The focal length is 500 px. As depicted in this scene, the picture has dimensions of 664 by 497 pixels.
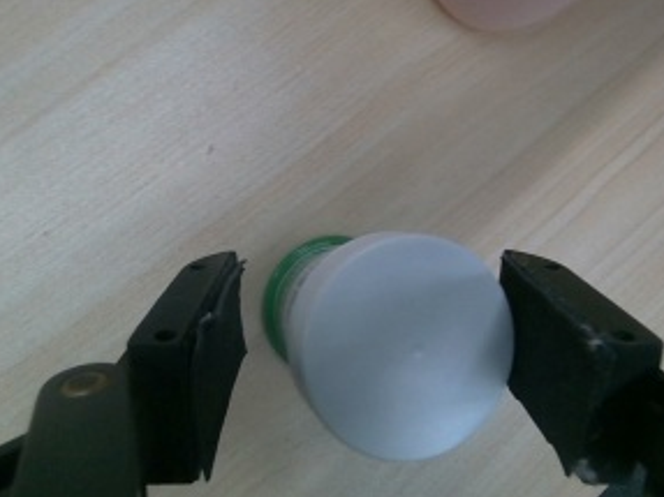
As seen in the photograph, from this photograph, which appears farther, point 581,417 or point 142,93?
point 142,93

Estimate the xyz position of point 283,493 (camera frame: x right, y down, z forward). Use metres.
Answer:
(-0.014, 0.069, 0.140)

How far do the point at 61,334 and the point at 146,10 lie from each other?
8.4cm

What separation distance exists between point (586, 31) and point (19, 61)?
162 millimetres

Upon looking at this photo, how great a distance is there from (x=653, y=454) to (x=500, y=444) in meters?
0.10

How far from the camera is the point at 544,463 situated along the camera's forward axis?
16.3cm

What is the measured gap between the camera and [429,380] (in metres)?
0.09

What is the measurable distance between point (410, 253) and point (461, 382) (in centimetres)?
2.6

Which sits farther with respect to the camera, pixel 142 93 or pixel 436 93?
pixel 436 93

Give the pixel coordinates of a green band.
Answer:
(276, 299)

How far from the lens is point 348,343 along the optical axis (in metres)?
0.09

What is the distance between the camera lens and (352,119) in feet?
0.46

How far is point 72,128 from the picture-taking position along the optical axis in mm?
121

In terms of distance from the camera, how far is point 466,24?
0.14 meters

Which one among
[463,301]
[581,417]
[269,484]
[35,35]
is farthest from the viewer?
[269,484]

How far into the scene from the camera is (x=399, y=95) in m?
0.14

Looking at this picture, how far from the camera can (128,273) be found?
0.13 m

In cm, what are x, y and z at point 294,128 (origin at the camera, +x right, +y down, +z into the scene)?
(-1.0, -3.2, 13.6)
